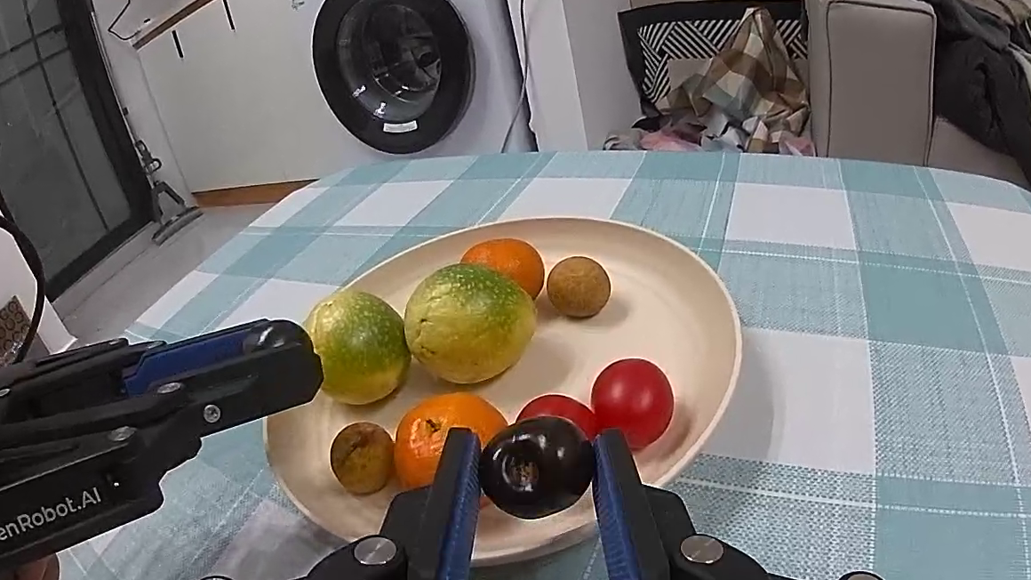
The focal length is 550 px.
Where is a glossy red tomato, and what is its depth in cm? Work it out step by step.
Pixel: (634, 399)
Edges: (598, 376), (668, 424)
Size in pixels = sqrt((668 - 598)**2 + (424 - 376)**2) = 85 px
Real size ~ 2.8 cm
Distance from the camera = focal length * real size / size in pixels = 550 * 2.8 / 85 = 18.1 cm
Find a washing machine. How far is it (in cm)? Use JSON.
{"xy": [402, 30], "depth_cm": 134.7}
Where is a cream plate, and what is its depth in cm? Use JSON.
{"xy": [668, 311], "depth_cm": 23.6}
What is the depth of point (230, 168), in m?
1.840
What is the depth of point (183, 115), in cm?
177.3
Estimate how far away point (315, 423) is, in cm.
22.0
